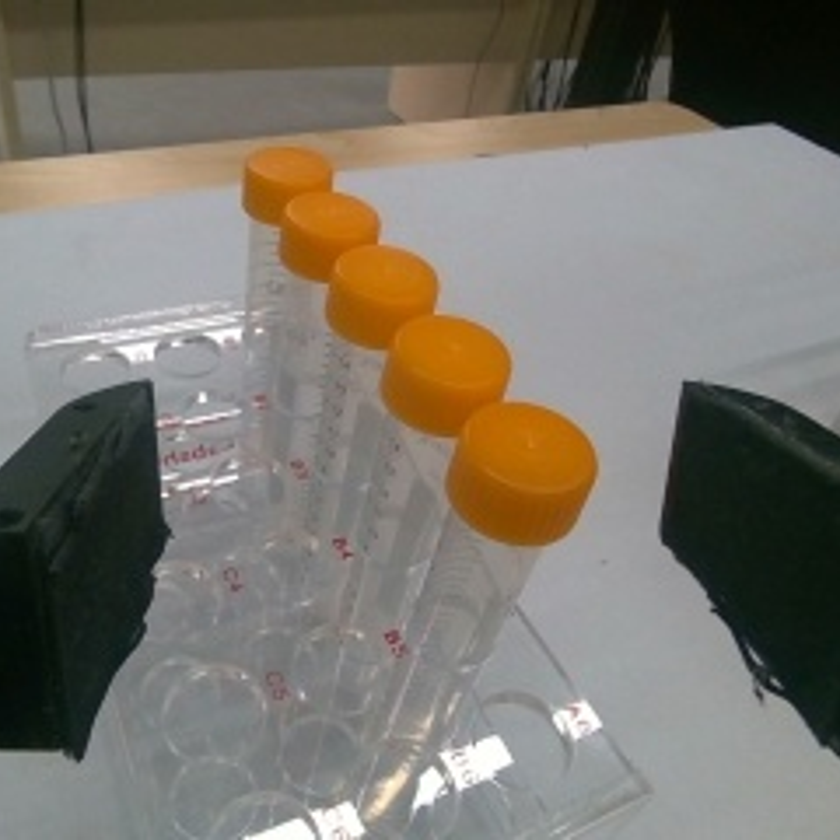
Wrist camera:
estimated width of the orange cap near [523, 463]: 1.9 cm
